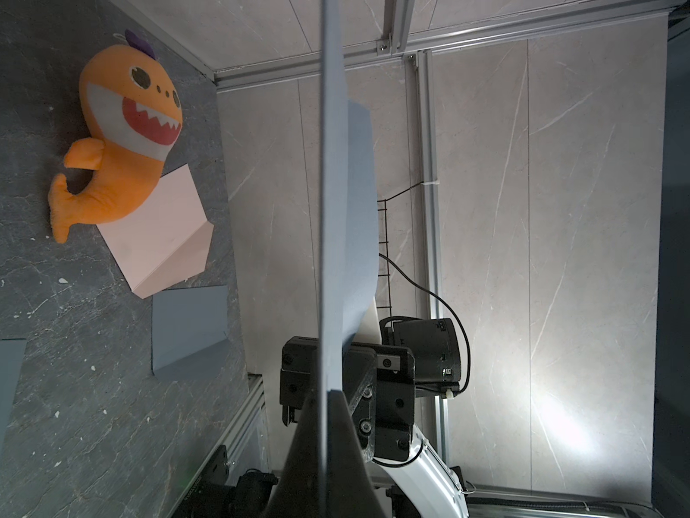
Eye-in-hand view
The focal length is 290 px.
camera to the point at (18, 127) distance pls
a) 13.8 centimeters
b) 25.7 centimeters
b
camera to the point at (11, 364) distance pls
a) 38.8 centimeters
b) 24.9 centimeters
b
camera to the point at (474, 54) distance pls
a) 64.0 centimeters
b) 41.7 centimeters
a
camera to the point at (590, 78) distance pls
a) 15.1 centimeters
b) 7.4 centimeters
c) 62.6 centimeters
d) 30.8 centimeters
c
